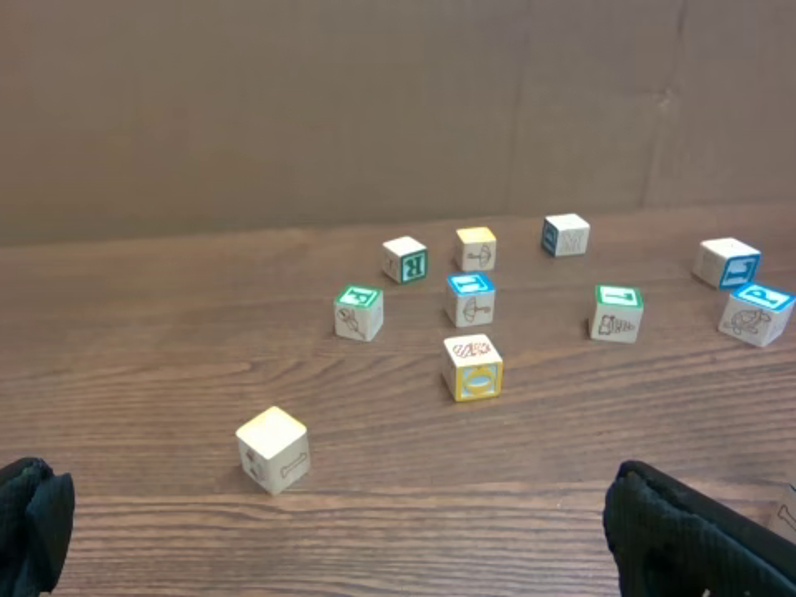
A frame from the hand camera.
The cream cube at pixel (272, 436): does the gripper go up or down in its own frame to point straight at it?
down
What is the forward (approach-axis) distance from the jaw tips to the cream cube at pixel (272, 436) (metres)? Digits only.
0.163
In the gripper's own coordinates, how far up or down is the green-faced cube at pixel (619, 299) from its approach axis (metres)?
down: 0.096
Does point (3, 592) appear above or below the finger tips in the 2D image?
below
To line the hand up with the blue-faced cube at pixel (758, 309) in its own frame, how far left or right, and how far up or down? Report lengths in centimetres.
right: 30.2 and down: 9.5
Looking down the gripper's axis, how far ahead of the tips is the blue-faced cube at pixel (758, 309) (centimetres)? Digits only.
25.8
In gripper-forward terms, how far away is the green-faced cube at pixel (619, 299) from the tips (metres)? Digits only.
0.276
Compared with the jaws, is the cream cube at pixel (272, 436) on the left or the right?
left
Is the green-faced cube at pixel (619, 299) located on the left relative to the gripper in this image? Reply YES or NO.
NO
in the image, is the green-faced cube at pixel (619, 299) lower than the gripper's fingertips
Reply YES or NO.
NO
